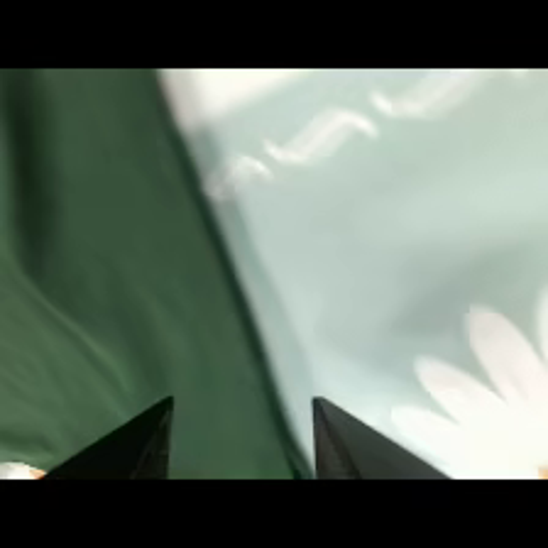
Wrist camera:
dist point (262, 304) to point (243, 125) (inches)? Reply in plain English. I'd say 2.4 in.
Identify whichever of point (470, 412) and point (262, 304) lies farther from the camera. Reply in plain English. Point (262, 304), I'd say.
Could you check if point (534, 248) is closer to the camera than 2 in? (yes/no) no
depth check: point (289, 375) vs point (536, 329), which is farther
Reply in plain English. I'd go with point (289, 375).
distance from camera to point (243, 125) (inches)? Reply in plain English. Estimated at 6.9 in.
